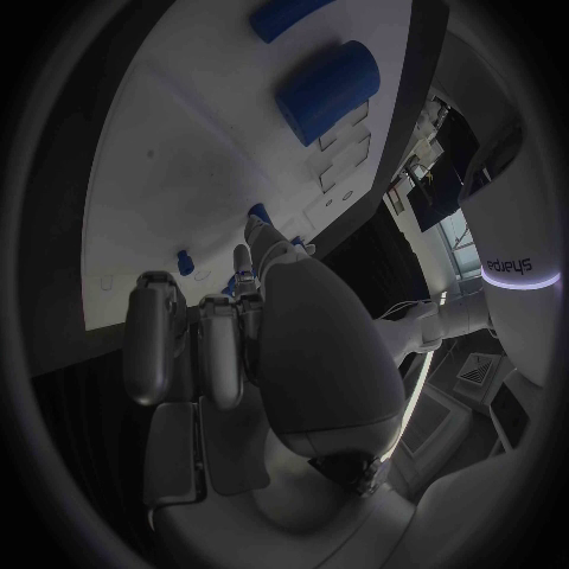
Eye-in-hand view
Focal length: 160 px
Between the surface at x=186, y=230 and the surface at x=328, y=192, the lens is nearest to the surface at x=186, y=230.
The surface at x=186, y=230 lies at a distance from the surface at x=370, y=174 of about 30.4 cm.
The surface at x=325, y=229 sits 38.0 cm from the camera.
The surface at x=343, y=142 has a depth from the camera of 12.1 cm.
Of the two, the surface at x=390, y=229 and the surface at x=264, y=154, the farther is the surface at x=390, y=229.
